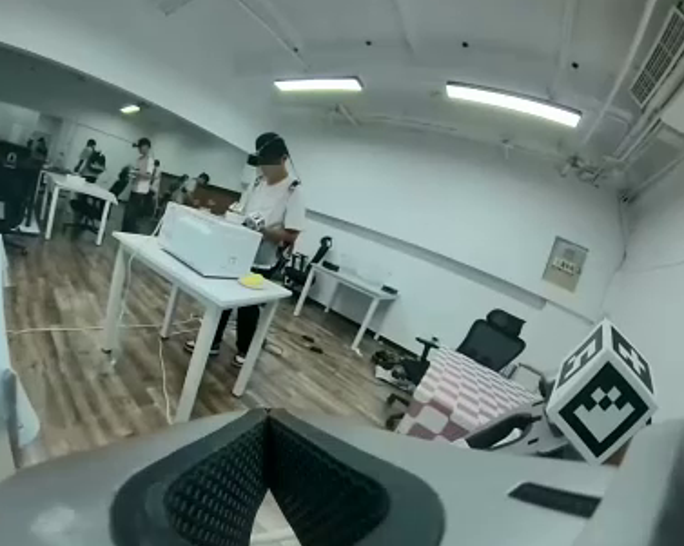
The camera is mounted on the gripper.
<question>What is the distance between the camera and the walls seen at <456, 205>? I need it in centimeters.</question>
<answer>Around 363.2 cm</answer>
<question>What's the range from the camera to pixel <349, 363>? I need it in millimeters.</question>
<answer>Around 2735 mm</answer>
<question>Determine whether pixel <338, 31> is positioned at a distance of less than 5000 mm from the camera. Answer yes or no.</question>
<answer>Yes</answer>
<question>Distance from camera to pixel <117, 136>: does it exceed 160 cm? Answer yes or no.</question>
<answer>Yes</answer>
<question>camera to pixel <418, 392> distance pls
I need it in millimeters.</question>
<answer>Around 912 mm</answer>
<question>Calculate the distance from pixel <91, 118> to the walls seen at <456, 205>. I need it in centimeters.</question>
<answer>Around 574.1 cm</answer>
